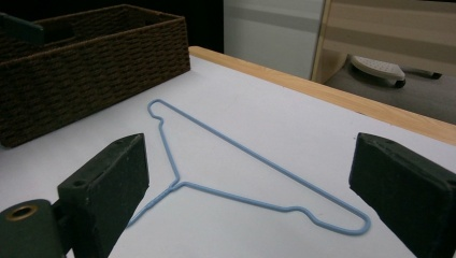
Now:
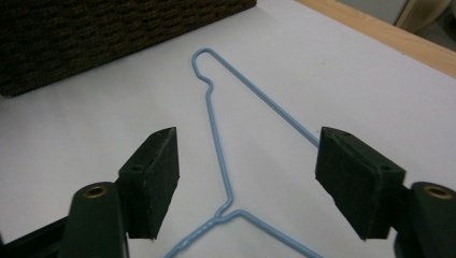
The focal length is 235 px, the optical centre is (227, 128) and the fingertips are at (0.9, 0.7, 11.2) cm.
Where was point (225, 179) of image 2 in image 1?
[174, 168]
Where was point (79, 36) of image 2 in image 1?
[66, 99]
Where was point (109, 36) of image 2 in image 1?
[87, 98]
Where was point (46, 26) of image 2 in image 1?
[45, 95]
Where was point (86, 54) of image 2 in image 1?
[70, 111]
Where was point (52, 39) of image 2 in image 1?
[47, 103]
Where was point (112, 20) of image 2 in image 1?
[89, 88]
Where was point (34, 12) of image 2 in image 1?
[38, 87]
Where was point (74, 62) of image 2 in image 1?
[62, 118]
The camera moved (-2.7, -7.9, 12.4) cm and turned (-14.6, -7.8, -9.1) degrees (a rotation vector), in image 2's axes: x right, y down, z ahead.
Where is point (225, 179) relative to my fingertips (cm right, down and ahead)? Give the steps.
In image 1: (174, 168)
Lens distortion: small
Without the rotation = (174, 168) rotated by (14.6, 7.8, 9.1) degrees = (206, 102)
Disparity in y = 102 - 179 = -77 px
Pixels from centre = 102 - 128 = -26 px
Depth = (focal length * move down - pixels from centre * move ahead) / disparity = (235 * (-7.9) - (-26) * 12.4) / (-77) = (-1856.5 - (-322.4)) / (-77) = -1534.1 / (-77) = 19.9 cm
Right of the camera = (x - centre x) * depth / focal length = (225 - 227) * 19.9 / 235 = -0.2 cm
Down from the camera = (y - centre y) * depth / focal length = (179 - 128) * 19.9 / 235 = 4.3 cm
Offset = (right, down, depth) - fingertips = (-0.2, 4.3, 19.9) - (0.9, 0.7, 11.2) = (-1.1, 3.6, 8.7) cm
Between the fingers? no
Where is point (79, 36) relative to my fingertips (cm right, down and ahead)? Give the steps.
In image 1: (66, 99)
Lens distortion: small
Without the rotation = (66, 99) rotated by (14.6, 7.8, 9.1) degrees = (110, 17)
Disparity in x = 110 - 79 = 31 px
Pixels from centre = 110 - 227 = -117 px
Depth = (focal length * move right - pixels from centre * move ahead) / disparity = (235 * (-2.7) - (-117) * 12.4) / 31 = (-634.5 - (-1450.8)) / 31 = 816.3 / 31 = 26.3 cm
Right of the camera: about -16.8 cm
Down from the camera: about -10.5 cm
Offset = (right, down, depth) - fingertips = (-16.8, -10.5, 26.3) - (0.9, 0.7, 11.2) = (-17.7, -11.2, 15.1) cm
Between the fingers? no
